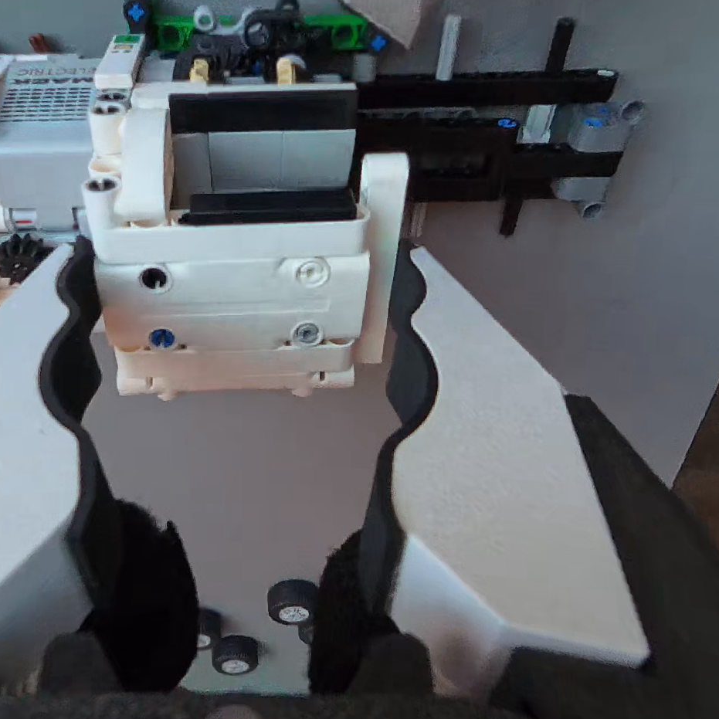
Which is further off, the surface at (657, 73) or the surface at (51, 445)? surface at (657, 73)
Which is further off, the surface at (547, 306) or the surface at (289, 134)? surface at (547, 306)
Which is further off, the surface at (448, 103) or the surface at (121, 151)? surface at (448, 103)
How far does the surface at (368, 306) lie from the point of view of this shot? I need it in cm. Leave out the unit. 14.4
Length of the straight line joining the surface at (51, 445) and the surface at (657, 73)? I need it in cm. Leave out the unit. 20.8
